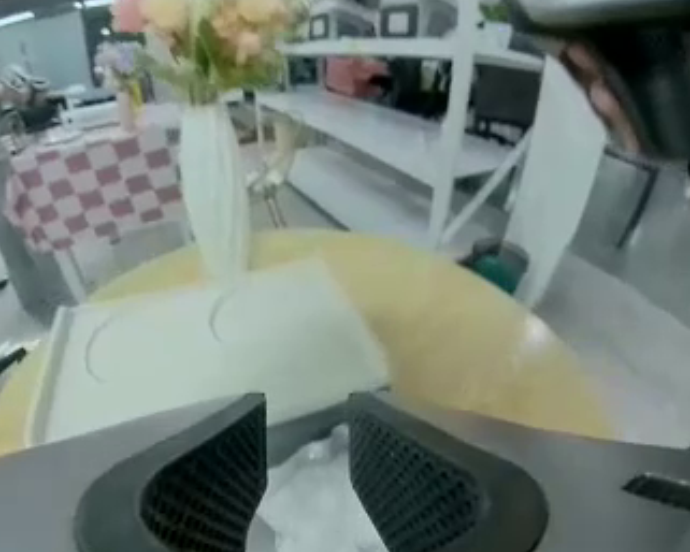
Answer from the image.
* **the surface at (329, 1) distance to camera (meters):** 1.39
* **camera-to-surface at (383, 84) distance (meters):** 3.18
* **farther from viewpoint the surface at (433, 271) vs the surface at (523, 99):** surface at (523, 99)
* **the surface at (173, 181) observed depth (meters):** 1.02
* **depth of the surface at (375, 187) (meters):** 2.10
